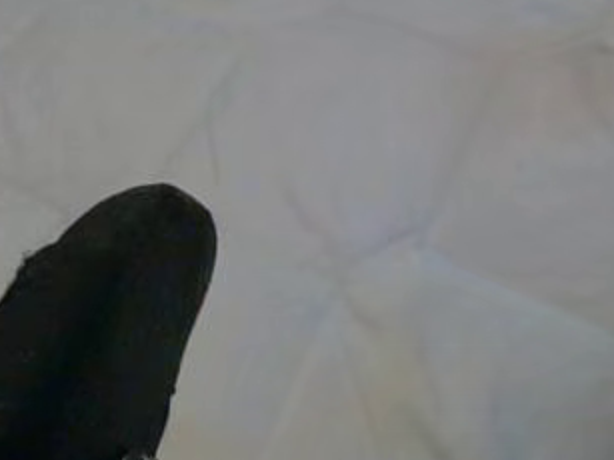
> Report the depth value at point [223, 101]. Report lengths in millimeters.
roughly 352 mm
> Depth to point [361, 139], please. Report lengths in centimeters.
roughly 32.4 cm
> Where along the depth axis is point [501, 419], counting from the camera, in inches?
roughly 10.9 in
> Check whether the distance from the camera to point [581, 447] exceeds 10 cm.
yes
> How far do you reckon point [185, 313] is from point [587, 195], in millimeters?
roughly 225 mm
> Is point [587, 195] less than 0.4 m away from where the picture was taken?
yes
